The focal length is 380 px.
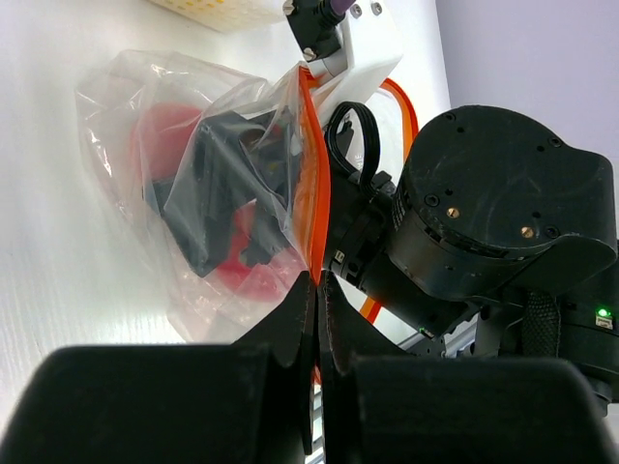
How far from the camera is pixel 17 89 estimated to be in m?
0.238

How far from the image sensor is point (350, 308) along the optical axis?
0.335 feet

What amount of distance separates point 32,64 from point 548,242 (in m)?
0.308

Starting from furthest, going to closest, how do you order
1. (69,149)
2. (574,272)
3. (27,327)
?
(69,149) > (27,327) > (574,272)

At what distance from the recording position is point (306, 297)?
113 millimetres

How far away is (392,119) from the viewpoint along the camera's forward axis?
0.533 metres

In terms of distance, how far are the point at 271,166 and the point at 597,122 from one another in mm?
600

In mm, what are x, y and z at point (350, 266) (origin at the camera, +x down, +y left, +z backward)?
(17, -18, -192)

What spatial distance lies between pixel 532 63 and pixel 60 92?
664mm

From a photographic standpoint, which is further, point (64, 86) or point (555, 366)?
point (64, 86)

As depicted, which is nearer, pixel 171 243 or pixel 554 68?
pixel 171 243

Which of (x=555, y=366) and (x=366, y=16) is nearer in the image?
(x=555, y=366)

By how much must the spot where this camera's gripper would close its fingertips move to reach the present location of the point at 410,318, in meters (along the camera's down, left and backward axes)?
(0.023, -0.046, -0.035)

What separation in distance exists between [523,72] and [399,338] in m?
0.486

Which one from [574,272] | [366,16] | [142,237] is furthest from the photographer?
[142,237]

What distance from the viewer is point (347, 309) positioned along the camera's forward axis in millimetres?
102

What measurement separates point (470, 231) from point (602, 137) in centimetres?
60.8

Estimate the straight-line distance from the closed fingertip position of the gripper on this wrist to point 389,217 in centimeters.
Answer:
5.6

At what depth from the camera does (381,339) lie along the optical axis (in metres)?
0.081

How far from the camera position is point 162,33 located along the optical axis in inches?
12.12

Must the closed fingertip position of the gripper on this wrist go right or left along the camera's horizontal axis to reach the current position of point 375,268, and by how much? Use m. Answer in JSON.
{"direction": "right", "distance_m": 0.029}

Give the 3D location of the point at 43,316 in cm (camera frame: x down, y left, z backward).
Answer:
(5.3, 17.3, -23.7)

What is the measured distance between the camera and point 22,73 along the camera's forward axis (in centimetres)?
24.0

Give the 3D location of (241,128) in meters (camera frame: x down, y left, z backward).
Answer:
(-0.052, 0.036, -0.187)

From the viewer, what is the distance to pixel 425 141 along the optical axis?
0.411ft

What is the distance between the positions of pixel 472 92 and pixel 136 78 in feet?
1.951

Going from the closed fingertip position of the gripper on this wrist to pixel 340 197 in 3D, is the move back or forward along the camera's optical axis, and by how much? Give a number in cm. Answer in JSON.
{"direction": "forward", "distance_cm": 4.3}
